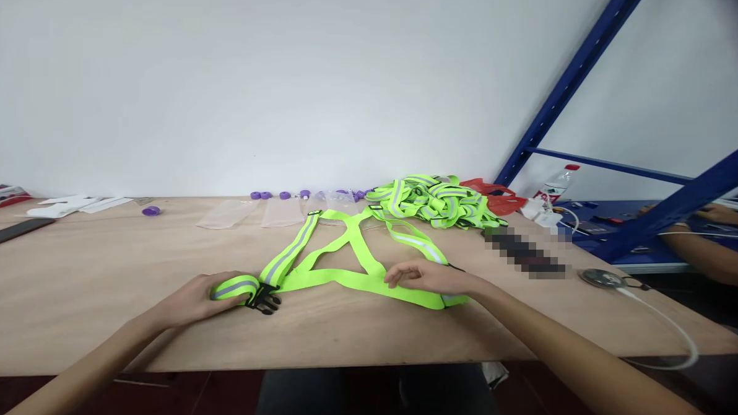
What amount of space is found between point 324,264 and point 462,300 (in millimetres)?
267

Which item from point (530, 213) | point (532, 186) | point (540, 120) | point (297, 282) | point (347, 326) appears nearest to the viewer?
point (347, 326)

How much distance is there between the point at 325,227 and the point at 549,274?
0.54 m

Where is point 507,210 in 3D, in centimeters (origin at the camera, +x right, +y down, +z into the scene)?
(46.1, 1.0, 74.1)

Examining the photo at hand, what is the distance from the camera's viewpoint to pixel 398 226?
1.912 ft

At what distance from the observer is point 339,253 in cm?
46.8

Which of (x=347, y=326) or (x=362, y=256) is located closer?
(x=347, y=326)

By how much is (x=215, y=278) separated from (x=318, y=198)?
0.46 meters

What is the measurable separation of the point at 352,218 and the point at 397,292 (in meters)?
0.25

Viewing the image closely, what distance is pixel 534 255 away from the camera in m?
0.53

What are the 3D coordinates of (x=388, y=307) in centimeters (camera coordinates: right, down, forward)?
(3.0, 23.1, 35.8)

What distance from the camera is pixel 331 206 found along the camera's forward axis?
0.58 metres

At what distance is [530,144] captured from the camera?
2.353ft

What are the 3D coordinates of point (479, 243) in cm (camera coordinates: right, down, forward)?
(30.0, 13.2, 60.5)

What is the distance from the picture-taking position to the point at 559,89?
0.60 metres

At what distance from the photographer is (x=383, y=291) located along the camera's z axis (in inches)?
14.95

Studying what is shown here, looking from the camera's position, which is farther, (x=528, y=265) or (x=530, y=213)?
(x=530, y=213)

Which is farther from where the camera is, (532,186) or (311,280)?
(532,186)

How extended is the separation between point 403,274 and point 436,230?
0.859ft

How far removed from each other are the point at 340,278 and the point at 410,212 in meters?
0.33

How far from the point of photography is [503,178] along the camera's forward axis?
823mm

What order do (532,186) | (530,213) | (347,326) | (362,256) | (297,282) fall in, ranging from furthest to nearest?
(532,186) → (530,213) → (362,256) → (297,282) → (347,326)

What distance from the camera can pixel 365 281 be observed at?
1.274 ft
